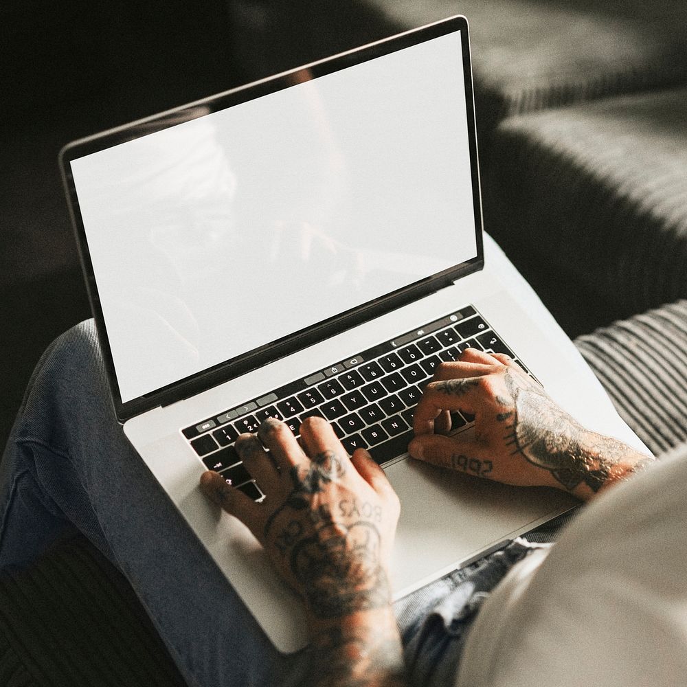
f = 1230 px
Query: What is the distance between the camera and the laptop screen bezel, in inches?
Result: Roughly 40.3 inches.
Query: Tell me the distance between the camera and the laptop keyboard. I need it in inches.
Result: 39.3 inches, roughly.
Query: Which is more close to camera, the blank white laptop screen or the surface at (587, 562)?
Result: The surface at (587, 562) is in front.
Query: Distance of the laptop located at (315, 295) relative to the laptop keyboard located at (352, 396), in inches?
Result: Estimated: 3.6 inches.
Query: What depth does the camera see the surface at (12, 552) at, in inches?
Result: Maybe 43.7 inches.
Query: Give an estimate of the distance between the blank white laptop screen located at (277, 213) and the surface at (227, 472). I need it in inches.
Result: roughly 8.2 inches
